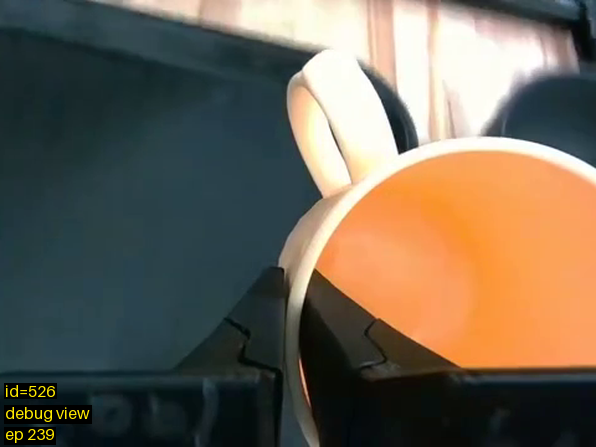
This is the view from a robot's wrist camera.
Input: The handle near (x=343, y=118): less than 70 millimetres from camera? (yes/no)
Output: No
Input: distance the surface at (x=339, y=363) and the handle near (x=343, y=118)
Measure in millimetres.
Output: Straight line: 66 millimetres.
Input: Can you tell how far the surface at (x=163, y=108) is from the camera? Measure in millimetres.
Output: Its depth is about 283 millimetres.
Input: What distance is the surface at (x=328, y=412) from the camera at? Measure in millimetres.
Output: Approximately 76 millimetres.
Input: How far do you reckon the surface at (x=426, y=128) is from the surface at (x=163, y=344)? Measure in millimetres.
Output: My estimate is 256 millimetres.
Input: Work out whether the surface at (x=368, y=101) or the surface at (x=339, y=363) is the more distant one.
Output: The surface at (x=368, y=101) is the farther one.
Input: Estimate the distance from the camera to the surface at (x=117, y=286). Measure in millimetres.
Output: Approximately 231 millimetres.
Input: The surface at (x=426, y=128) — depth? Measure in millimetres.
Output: 336 millimetres, roughly.
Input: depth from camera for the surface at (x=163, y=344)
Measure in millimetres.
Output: Roughly 226 millimetres.
